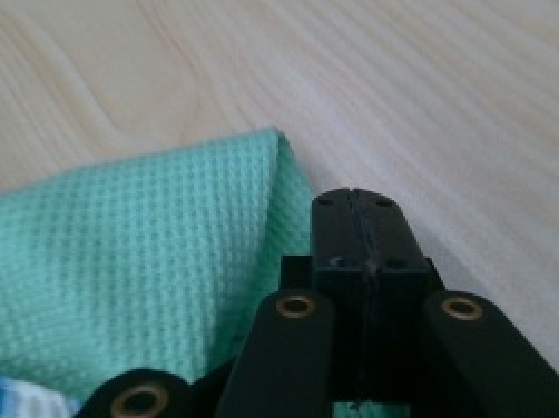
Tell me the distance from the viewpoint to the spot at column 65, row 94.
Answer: 0.149 metres
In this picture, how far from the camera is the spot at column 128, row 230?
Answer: 0.097 metres
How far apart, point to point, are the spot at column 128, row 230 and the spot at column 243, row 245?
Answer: 0.023 metres
